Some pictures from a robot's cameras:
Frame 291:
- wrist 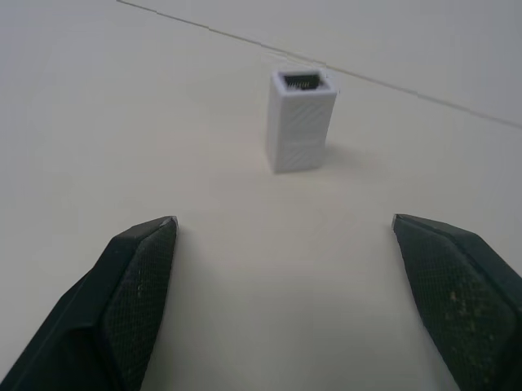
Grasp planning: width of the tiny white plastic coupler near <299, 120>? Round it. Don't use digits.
two centimetres
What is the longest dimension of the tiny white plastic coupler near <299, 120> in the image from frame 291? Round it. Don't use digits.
three centimetres
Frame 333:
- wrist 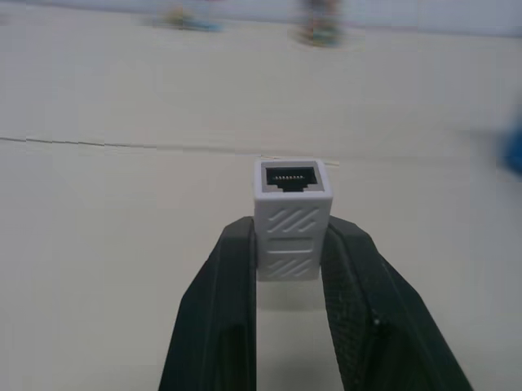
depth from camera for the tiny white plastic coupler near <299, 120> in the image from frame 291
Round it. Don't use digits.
ten centimetres
